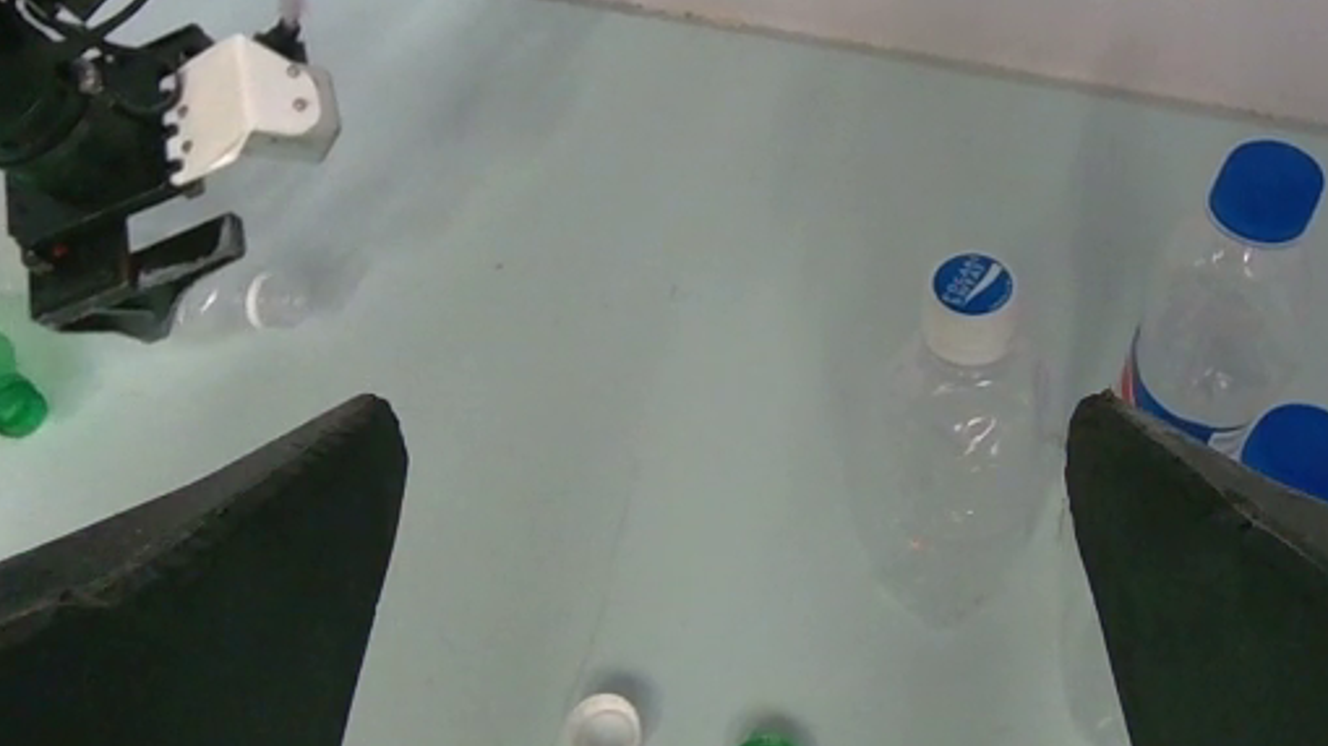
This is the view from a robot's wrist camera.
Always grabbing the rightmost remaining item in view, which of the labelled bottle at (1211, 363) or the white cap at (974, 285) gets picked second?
the white cap
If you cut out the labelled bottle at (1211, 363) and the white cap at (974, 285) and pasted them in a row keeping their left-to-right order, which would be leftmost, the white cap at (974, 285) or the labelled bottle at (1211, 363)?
the white cap
